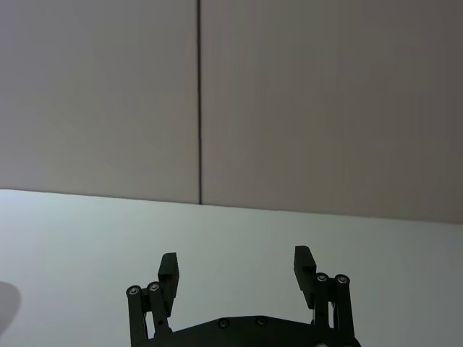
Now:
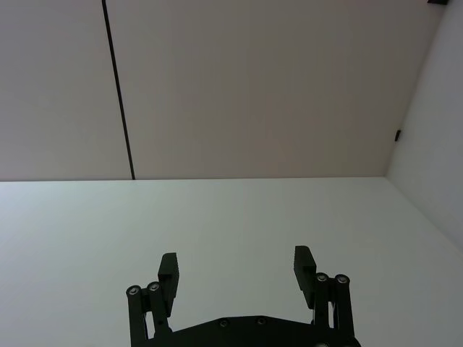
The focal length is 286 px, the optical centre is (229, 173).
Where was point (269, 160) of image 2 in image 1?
[341, 198]
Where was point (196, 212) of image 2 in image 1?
[265, 246]
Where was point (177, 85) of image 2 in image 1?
[258, 118]
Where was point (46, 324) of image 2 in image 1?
out of view
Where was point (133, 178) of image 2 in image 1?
[199, 202]
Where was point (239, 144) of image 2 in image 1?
[312, 179]
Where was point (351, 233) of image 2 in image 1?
[437, 291]
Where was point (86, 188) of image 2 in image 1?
[155, 209]
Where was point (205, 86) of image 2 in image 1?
[286, 120]
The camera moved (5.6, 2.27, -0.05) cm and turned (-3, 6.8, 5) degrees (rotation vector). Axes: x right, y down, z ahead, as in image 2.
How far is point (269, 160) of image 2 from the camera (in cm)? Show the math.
Match in image 1: (341, 198)
Lens distortion: small
Without the rotation = (341, 198) rotated by (3, -6.8, -5) degrees = (304, 174)
Disparity in x = 304 - 269 = 35 px
Pixels from centre = 304 - 229 = 75 px
Depth = (focal length × move right - pixels from centre × move ahead) / disparity = (286 × 5.6 - 75 × (-0.05)) / 35 = (1601.6 - (-3.75)) / 35 = 1605.35 / 35 = 45.9 cm
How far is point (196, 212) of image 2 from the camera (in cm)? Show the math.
Match in image 1: (265, 246)
Lens distortion: small
Without the rotation = (265, 246) rotated by (3, -6.8, -5) degrees = (236, 228)
Disparity in x = 236 - 196 = 40 px
Pixels from centre = 236 - 229 = 7 px
Depth = (focal length × move right - pixels from centre × move ahead) / disparity = (286 × 5.6 - 7 × (-0.05)) / 40 = (1601.6 - (-0.35)) / 40 = 1601.95 / 40 = 40.0 cm
